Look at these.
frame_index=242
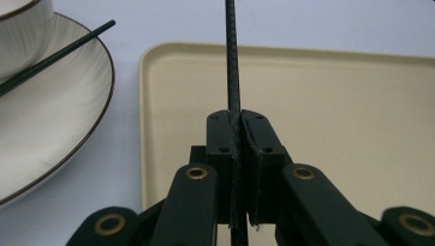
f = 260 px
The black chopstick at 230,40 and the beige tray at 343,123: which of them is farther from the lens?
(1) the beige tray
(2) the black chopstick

(1)

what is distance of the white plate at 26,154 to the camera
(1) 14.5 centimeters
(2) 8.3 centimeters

(1)

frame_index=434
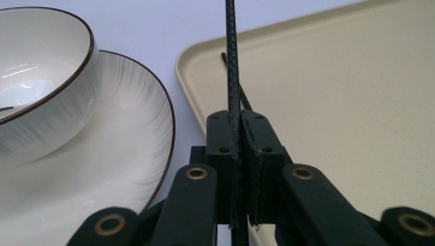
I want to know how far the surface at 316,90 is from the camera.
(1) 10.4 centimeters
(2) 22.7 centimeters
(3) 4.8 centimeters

(2)

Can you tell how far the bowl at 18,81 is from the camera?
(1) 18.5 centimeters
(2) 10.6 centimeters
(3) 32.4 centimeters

(1)

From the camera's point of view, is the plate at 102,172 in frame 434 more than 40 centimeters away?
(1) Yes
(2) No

(2)

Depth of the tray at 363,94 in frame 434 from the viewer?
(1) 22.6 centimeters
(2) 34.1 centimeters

(1)

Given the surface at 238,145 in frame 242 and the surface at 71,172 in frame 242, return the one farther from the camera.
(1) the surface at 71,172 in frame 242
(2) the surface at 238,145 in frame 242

(1)

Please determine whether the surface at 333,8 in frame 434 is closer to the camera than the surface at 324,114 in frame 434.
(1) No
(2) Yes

(1)

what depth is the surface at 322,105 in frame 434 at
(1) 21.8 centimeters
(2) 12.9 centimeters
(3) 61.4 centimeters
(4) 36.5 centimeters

(1)

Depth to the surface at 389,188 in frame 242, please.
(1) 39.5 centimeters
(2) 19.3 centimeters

(2)

